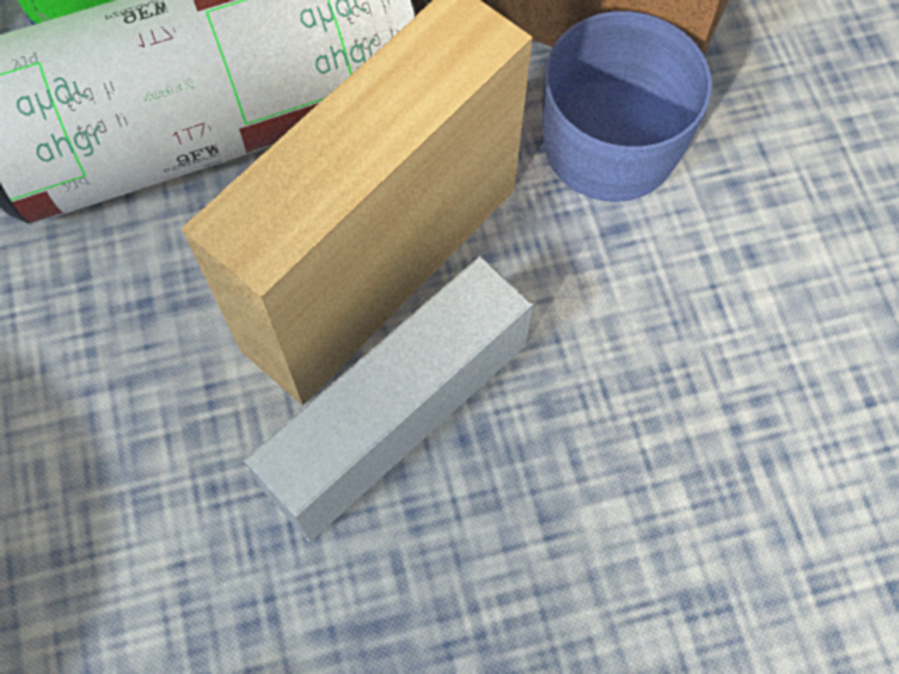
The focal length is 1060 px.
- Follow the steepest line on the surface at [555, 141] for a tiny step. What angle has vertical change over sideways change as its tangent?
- 86 deg
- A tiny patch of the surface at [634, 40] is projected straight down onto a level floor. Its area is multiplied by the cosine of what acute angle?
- 87 deg
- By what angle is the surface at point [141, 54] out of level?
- 17 deg
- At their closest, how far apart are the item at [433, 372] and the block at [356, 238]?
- 1.1cm
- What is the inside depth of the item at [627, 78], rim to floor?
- 3.0cm
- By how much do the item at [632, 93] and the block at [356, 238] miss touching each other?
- 1.2cm
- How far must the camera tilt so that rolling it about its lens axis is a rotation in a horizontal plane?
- 23 deg
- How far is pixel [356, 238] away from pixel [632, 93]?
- 13.1cm
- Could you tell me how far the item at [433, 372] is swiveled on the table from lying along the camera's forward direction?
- 46 deg
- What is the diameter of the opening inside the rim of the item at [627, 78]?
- 4.7cm
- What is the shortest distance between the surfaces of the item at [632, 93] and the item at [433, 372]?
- 4.7cm
